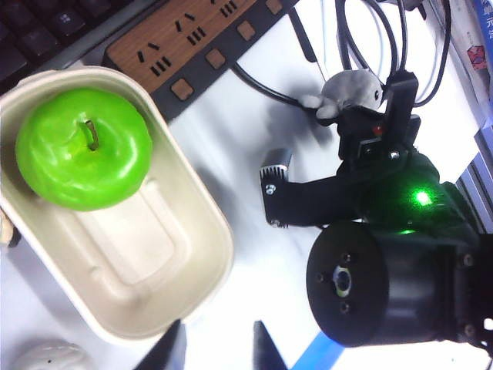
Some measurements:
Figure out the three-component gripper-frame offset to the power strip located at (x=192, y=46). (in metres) left: 0.043 / up: 0.040 / forward: 0.242
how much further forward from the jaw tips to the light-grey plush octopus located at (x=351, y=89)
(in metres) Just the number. 0.264
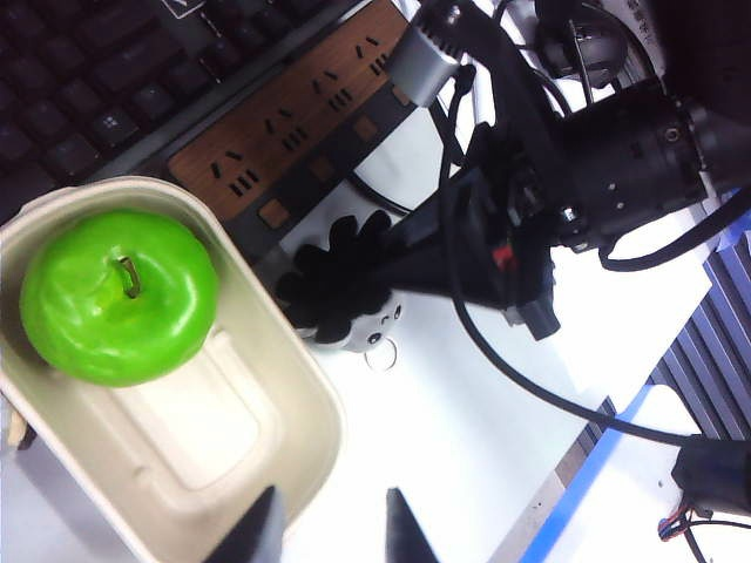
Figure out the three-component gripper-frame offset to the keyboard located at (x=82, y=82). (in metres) left: 0.134 / up: 0.040 / forward: 0.199
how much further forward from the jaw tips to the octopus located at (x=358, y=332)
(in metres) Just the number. 0.181
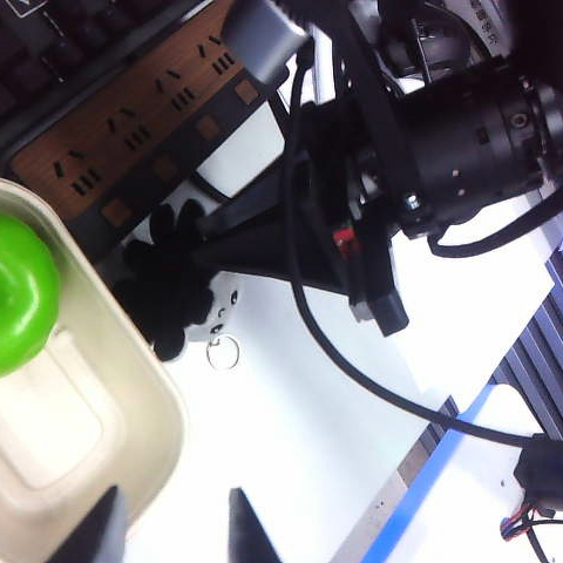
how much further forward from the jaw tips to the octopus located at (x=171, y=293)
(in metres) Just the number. 0.190
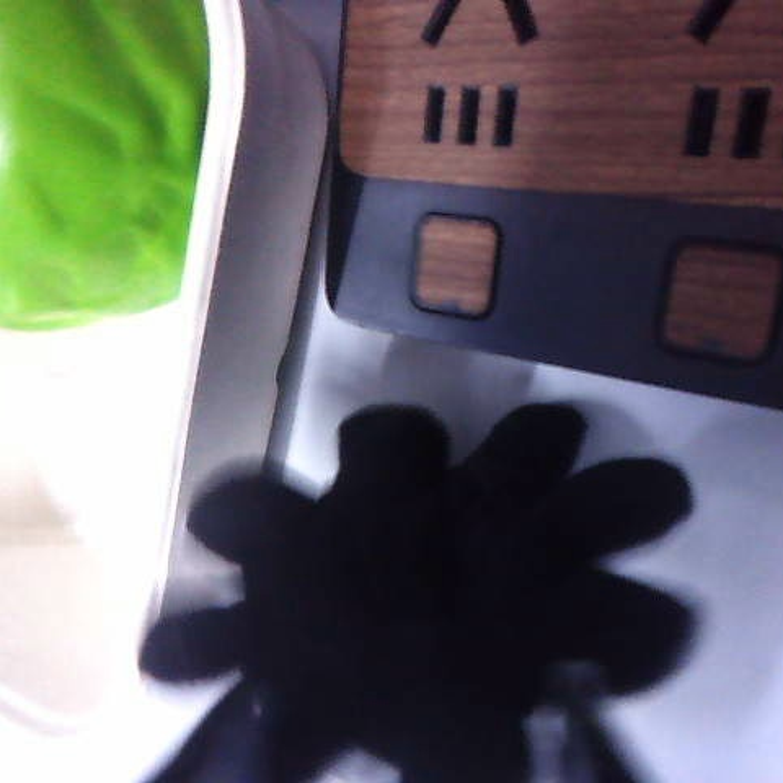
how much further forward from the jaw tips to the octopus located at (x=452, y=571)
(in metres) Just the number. 0.026
